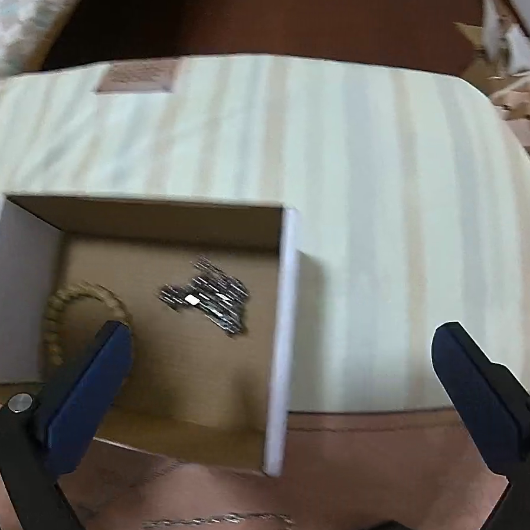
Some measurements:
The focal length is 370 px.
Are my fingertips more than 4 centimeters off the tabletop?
yes
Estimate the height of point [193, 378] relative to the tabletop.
0.0 centimeters
